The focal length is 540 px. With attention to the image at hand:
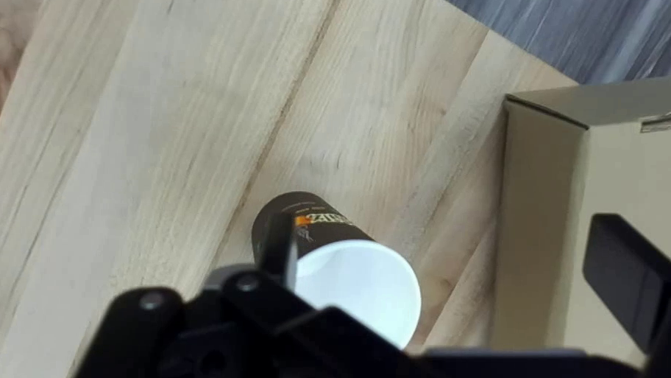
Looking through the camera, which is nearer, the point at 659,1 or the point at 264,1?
the point at 264,1

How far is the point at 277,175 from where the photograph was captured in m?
0.362

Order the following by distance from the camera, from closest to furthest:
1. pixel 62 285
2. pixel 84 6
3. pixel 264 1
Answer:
pixel 84 6 < pixel 264 1 < pixel 62 285

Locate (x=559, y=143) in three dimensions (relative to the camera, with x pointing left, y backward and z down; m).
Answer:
(-0.141, -0.339, -0.029)

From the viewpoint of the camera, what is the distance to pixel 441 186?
404mm

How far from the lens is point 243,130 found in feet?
1.127

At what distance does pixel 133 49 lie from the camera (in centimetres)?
30.6

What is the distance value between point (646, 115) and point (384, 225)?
0.611 ft

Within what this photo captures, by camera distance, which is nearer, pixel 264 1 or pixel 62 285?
pixel 264 1

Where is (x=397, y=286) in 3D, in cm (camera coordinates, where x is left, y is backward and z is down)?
(-3.3, -28.4, 5.1)

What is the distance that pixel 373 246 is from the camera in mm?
271

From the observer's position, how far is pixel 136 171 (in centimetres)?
33.3

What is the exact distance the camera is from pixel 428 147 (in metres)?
0.388

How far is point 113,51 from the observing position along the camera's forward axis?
0.303 metres

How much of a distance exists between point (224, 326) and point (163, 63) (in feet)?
0.782

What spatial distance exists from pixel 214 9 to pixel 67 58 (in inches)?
3.35

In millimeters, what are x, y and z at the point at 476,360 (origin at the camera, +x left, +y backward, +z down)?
(-25, -96, 30)

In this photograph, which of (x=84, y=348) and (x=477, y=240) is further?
(x=477, y=240)

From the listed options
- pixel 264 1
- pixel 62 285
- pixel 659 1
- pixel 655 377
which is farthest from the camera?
pixel 659 1

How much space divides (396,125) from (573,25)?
129.1cm

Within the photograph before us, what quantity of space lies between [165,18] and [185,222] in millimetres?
130

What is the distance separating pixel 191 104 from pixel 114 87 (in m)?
0.044

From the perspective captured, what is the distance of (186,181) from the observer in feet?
1.132
